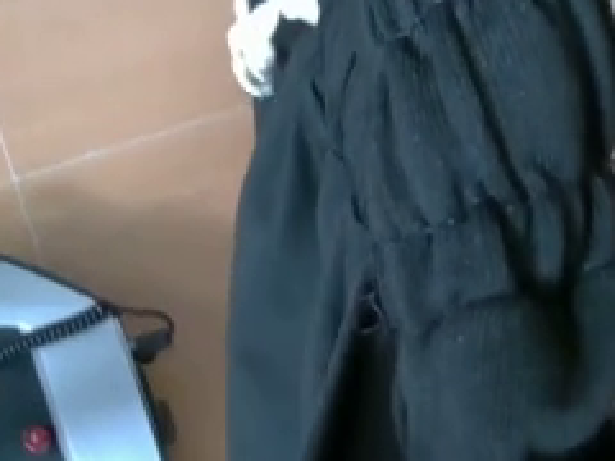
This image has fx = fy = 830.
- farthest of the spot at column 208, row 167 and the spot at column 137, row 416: The spot at column 208, row 167.
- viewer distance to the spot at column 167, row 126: 1.33m.
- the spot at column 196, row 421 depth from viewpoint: 1.20m.
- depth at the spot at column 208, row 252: 1.27m.
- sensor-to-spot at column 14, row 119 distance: 1.32m.
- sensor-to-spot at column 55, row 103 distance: 1.33m.
